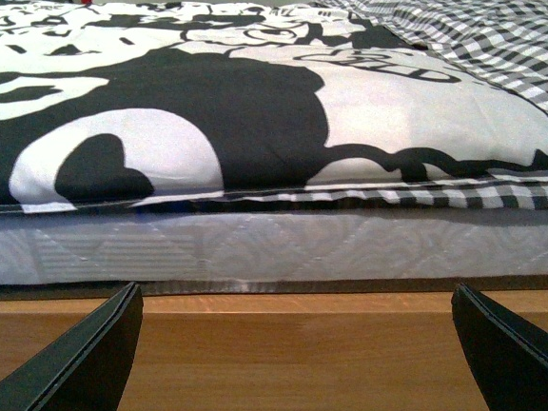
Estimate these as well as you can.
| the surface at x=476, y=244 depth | 237 mm |
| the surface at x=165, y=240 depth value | 226 mm |
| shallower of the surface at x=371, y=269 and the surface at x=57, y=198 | the surface at x=57, y=198 |
